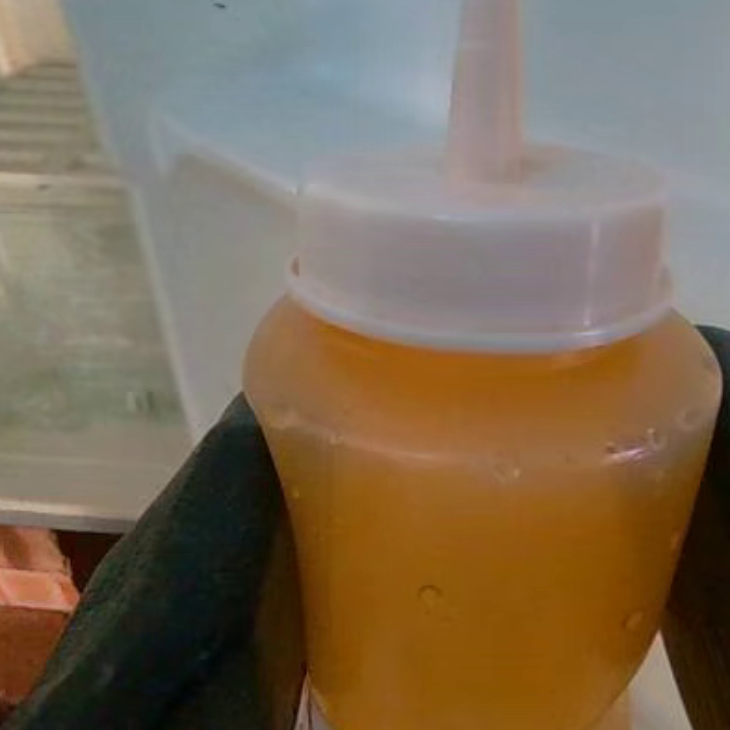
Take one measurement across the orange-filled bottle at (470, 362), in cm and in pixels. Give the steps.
Real span ≈ 4.3 cm
Endpoints: (247, 362), (714, 362)
Span in pixels = 714 − 247 = 467 px
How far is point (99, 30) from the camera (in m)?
0.22
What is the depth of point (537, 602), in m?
0.06
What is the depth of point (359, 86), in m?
0.25
